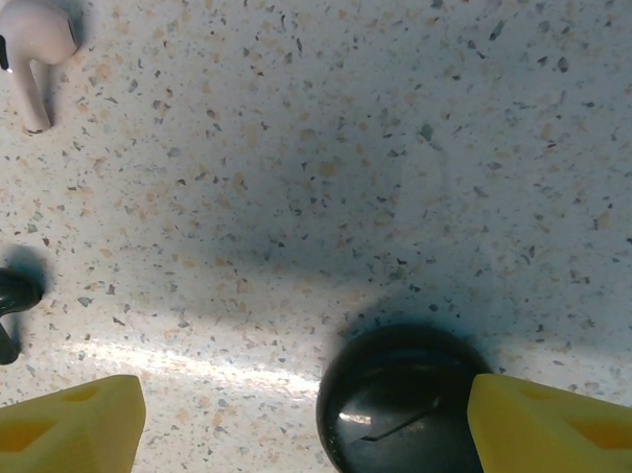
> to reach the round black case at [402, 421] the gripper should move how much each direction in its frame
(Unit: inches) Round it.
Move 1 in to the right, 1 in down and 0 in forward.
